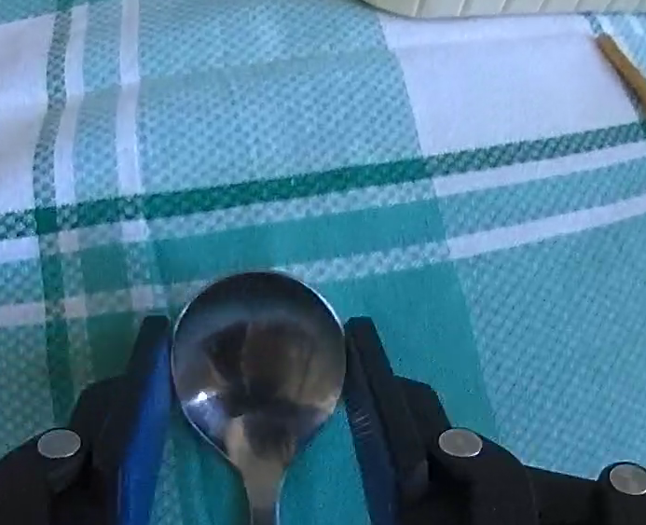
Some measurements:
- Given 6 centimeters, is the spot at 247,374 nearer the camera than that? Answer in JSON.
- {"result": false}
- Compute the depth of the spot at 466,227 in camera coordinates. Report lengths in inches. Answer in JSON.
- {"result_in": 5.6}
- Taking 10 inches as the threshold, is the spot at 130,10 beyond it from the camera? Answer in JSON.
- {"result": false}
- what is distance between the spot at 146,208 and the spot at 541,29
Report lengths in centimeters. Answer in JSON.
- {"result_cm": 13.3}
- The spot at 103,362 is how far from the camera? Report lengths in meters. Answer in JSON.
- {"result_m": 0.121}
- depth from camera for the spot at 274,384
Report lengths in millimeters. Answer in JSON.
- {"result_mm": 113}
